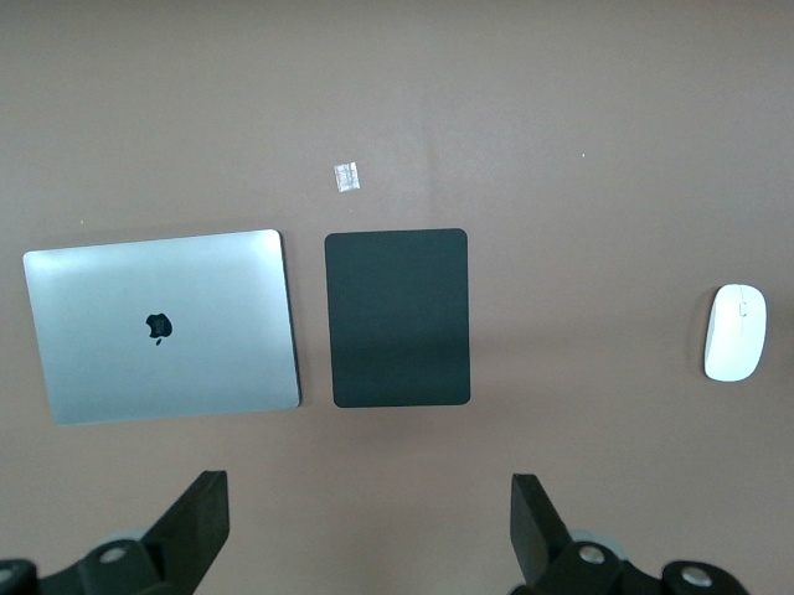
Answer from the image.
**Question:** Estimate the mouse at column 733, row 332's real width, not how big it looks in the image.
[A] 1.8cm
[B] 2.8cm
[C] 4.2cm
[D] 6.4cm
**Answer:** [D] 6.4cm

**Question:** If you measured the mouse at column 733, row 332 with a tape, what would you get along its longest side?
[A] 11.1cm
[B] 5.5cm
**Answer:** [A] 11.1cm

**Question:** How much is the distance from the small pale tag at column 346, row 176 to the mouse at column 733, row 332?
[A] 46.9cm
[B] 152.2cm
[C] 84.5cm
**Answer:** [A] 46.9cm

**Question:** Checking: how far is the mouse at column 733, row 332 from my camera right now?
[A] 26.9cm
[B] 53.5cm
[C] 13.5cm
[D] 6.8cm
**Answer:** [B] 53.5cm

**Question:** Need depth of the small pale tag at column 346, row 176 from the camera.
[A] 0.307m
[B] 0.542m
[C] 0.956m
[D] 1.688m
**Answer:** [B] 0.542m

